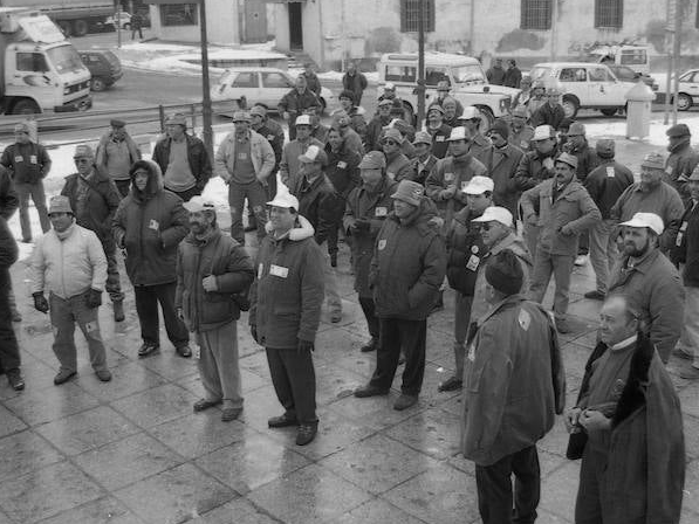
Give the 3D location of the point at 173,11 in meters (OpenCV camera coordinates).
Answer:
(-10.17, -14.54, 49.71)

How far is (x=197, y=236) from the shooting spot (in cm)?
652

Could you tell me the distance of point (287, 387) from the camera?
21.5 ft

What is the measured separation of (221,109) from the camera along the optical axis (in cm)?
2324

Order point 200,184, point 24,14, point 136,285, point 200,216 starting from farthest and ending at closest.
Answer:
point 24,14 → point 200,184 → point 136,285 → point 200,216

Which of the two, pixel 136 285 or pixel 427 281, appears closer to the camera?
pixel 427 281

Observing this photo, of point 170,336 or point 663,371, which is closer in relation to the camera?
point 663,371

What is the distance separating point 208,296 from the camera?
6.55m

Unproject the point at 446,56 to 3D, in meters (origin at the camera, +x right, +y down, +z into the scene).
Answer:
(2.88, -6.10, 25.62)

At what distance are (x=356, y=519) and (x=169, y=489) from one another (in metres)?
1.33

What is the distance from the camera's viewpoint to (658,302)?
5.61 metres

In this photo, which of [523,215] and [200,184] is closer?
[523,215]

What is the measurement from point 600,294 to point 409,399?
3.58 m

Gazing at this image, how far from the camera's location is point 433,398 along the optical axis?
712cm

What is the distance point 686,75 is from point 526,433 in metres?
25.3

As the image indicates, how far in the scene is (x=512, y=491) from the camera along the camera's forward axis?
4.93 meters

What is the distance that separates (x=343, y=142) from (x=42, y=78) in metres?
16.5

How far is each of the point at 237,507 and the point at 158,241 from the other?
3.07 meters

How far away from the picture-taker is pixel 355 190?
27.3 ft

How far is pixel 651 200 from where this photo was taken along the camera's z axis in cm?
790

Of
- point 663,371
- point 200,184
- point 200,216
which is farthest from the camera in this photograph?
point 200,184

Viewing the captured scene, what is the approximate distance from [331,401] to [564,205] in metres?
3.01

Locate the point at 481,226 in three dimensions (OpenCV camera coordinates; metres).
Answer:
(1.00, -0.27, 6.54)
